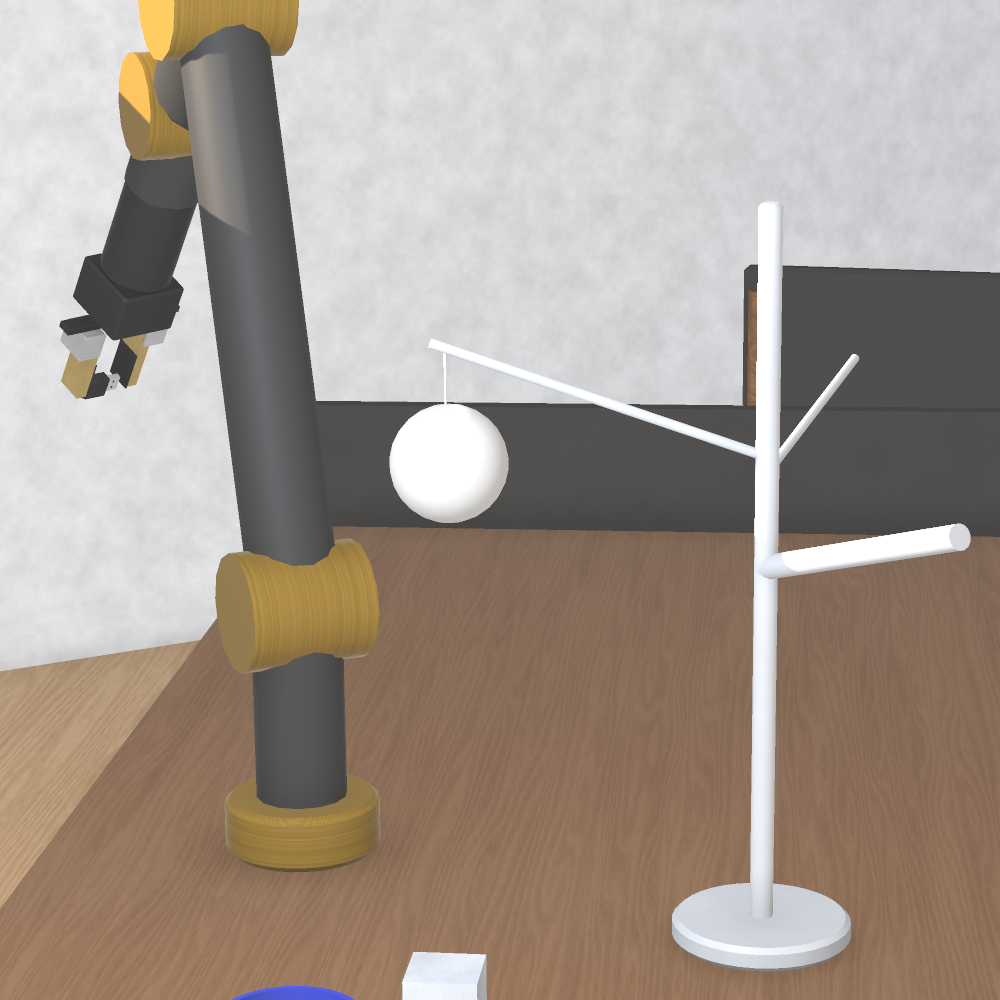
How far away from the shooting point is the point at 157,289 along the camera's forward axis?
1.901 metres

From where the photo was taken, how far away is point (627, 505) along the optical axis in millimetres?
2424

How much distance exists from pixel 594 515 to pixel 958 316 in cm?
97.0

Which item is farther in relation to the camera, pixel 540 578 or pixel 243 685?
pixel 540 578

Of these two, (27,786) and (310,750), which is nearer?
(310,750)

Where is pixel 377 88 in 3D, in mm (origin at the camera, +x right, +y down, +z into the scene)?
(-216, -726, 4660)

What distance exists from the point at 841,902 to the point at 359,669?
56.5cm

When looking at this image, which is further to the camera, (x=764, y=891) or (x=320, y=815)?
(x=320, y=815)

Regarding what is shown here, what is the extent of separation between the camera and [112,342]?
4519 millimetres

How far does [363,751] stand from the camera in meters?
1.835

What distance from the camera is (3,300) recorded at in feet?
14.473

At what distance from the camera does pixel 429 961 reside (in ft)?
4.553

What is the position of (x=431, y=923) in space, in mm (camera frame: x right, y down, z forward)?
(-40, 246, 1537)

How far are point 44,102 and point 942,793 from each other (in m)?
2.960

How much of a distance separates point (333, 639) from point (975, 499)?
37.54 inches

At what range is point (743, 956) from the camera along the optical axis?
146.3 cm

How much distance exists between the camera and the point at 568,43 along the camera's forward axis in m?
4.825
